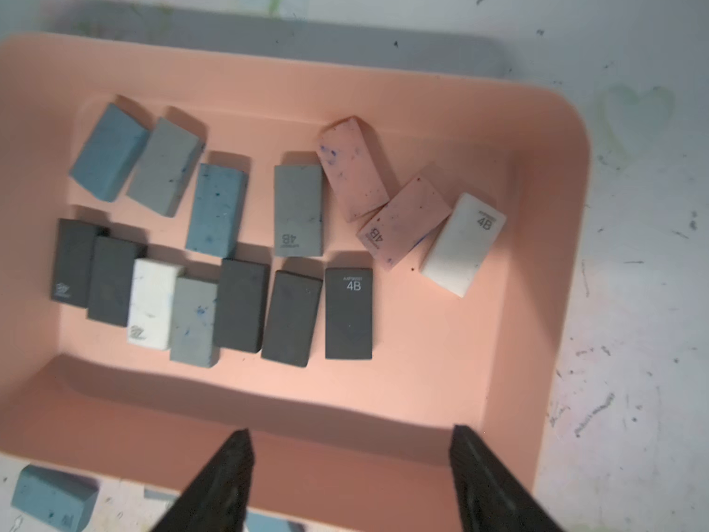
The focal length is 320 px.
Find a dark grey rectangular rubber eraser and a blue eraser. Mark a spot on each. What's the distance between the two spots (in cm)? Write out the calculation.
Dark grey rectangular rubber eraser: pixel (350, 283), depth ≈ 16.4 cm
Blue eraser: pixel (113, 147), depth ≈ 17.2 cm
Offset across the image ≈ 14.7 cm
Depth offset = 17.2 - 16.4 = 0.8 cm
Total distance = √(offset across the image² + depth offset²) = √(14.7² + 0.8²) = 14.7 cm
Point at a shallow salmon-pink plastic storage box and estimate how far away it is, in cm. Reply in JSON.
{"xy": [79, 400], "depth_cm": 18.9}
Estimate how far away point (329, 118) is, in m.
0.17
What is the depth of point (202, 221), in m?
0.17
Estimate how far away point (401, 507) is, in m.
0.15
